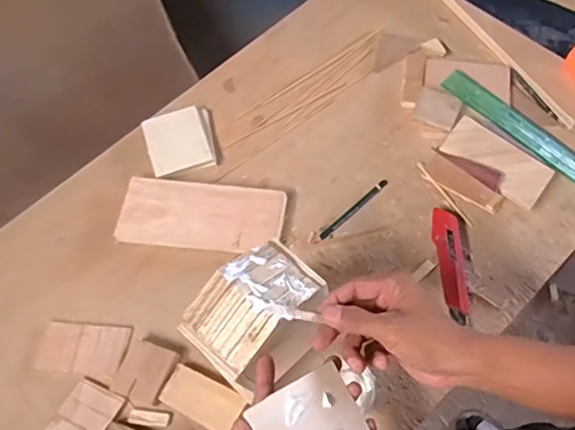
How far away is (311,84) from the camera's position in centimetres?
77.2

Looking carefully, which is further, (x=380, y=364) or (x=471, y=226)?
(x=471, y=226)

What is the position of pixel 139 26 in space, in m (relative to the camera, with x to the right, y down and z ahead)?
(-0.239, -0.316, 0.986)

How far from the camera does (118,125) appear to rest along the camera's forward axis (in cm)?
110.6

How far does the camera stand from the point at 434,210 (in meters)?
0.666

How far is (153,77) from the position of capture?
3.487 feet

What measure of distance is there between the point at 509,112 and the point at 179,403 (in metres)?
0.541

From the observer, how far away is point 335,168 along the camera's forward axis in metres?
0.724

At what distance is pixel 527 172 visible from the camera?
653 mm

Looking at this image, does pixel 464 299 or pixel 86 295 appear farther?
pixel 86 295

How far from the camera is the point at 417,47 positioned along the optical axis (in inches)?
30.16

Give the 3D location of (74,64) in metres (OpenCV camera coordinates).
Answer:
(-0.343, -0.249, 0.989)

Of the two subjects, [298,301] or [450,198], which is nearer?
[298,301]

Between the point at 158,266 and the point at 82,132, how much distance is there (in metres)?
0.501

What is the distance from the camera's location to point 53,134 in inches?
41.93

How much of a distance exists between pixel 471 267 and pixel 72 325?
1.552 feet

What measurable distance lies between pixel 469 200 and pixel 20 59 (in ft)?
2.386

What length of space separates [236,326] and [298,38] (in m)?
0.482

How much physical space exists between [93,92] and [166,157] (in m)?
0.386

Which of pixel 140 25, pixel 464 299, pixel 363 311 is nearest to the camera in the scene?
pixel 363 311

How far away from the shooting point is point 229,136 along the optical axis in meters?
0.755

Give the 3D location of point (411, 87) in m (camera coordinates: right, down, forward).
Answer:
(0.171, -0.174, 0.733)

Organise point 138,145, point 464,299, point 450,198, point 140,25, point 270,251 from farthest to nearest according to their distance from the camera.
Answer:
point 140,25 > point 138,145 > point 450,198 > point 464,299 > point 270,251
